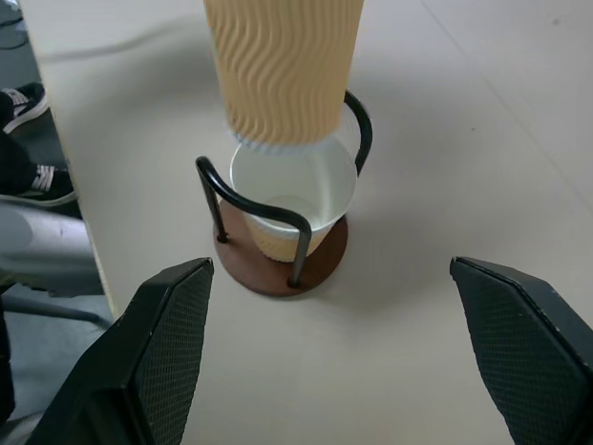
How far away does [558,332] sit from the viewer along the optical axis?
65mm

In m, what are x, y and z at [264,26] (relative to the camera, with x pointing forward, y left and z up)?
(0.119, 0.010, 0.063)

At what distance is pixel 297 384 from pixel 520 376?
20.4 cm

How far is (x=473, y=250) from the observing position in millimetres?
305

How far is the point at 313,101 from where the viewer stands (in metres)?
0.146

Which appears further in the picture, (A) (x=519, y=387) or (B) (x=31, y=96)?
(B) (x=31, y=96)

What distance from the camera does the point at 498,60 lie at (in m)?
0.395

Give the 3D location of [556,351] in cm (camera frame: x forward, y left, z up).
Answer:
(6.4, -4.4, -2.2)

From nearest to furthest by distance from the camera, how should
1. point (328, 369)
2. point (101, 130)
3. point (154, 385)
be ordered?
point (154, 385), point (328, 369), point (101, 130)

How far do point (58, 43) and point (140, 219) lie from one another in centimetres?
21.8

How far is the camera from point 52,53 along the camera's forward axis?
0.362m

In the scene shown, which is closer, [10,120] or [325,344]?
[325,344]

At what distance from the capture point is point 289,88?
5.43 inches

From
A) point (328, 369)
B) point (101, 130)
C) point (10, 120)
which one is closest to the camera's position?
point (328, 369)

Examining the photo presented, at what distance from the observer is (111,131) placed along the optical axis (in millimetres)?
329

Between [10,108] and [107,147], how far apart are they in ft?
3.449

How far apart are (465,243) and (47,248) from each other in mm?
437

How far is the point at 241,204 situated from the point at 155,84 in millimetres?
234

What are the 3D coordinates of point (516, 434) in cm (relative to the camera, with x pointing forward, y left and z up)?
(7.4, -4.4, -4.2)

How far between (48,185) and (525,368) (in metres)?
1.216

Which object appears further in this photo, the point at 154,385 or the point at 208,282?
the point at 208,282

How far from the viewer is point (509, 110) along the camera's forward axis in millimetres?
370

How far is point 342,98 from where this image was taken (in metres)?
0.157
